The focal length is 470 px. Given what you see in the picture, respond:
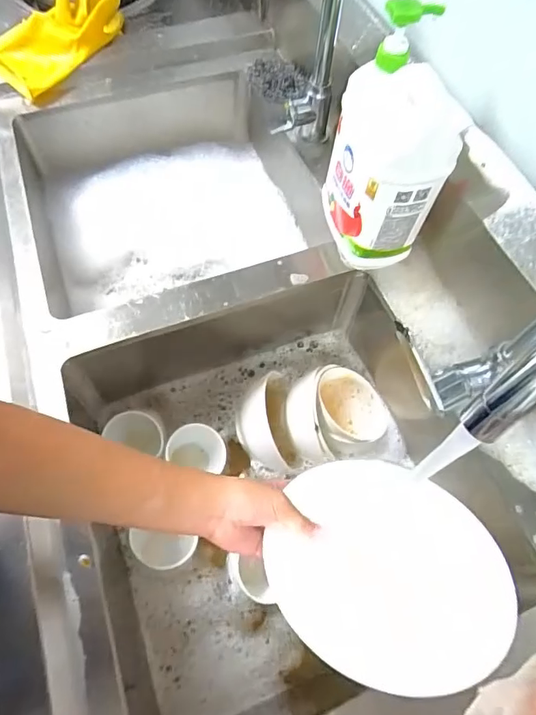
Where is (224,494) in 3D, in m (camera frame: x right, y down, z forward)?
(-0.038, 0.118, 0.424)

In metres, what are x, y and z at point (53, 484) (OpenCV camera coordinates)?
(-0.158, 0.092, 0.355)

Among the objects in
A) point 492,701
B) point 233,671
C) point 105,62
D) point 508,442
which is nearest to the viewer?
point 492,701

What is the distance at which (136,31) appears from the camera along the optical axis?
2.575 ft

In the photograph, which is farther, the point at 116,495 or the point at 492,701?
the point at 116,495

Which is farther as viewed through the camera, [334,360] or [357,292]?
[334,360]

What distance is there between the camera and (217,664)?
0.57 metres

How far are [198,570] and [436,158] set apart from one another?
54.3 centimetres

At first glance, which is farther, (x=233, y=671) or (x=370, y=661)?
(x=233, y=671)

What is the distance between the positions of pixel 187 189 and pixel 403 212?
450 mm

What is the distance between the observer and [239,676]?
1.871 feet

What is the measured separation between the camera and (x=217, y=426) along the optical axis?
695 millimetres

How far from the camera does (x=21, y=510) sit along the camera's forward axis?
1.161 feet

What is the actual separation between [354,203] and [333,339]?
0.900ft

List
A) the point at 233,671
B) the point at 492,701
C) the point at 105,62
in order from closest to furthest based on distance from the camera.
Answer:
the point at 492,701 → the point at 233,671 → the point at 105,62

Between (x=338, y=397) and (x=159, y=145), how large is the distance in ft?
1.94

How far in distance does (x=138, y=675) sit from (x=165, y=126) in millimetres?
822

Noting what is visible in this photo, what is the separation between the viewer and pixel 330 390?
0.71 m

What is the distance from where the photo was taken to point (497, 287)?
21.12 inches

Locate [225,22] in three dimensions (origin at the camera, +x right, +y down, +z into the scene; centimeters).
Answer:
(-7.4, -58.4, 77.5)

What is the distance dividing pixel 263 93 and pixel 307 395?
0.49 m

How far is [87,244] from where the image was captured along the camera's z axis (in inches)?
29.87

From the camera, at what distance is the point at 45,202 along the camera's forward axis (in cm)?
78.0
